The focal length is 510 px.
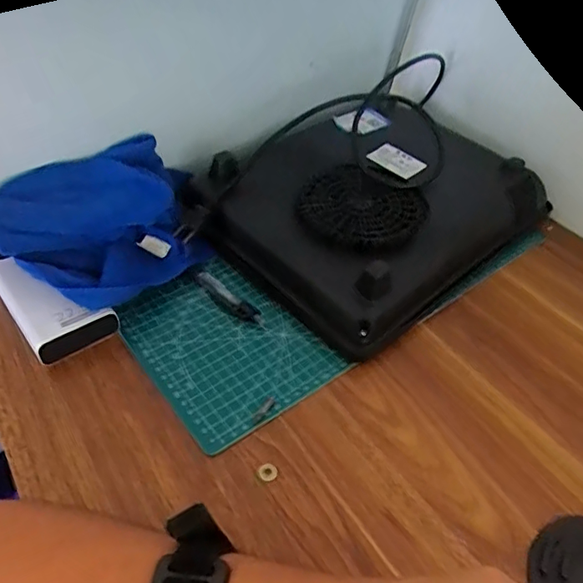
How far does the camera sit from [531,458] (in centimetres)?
37.9

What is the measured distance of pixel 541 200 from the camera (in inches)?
22.75

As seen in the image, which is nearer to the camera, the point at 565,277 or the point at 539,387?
the point at 539,387

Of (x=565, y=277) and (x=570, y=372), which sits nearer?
(x=570, y=372)

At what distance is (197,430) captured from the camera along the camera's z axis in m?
0.378

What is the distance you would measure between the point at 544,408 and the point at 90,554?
34.2cm

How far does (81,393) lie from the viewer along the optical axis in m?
0.397

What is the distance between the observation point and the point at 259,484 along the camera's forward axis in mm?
355

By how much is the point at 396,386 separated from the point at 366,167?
0.235 metres

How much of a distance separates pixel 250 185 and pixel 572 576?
1.310 ft

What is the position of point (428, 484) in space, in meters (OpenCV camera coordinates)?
(0.097, 0.136, 0.363)

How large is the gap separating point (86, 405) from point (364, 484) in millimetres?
213

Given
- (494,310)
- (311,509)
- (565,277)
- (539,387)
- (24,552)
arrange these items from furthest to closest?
(565,277) > (494,310) > (539,387) > (311,509) > (24,552)

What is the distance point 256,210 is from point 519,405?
287mm

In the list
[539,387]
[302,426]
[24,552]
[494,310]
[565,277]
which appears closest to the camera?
[24,552]

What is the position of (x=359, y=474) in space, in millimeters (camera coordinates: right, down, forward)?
(48, 130, 364)

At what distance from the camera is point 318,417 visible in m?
0.392

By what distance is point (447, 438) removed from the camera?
1.260 feet

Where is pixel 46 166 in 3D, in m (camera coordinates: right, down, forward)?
(-0.227, -0.116, 0.476)

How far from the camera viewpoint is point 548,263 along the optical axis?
21.62 inches

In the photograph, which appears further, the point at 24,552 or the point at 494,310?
the point at 494,310

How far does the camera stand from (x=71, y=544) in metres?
0.262

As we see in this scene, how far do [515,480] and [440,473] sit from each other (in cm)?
5.3
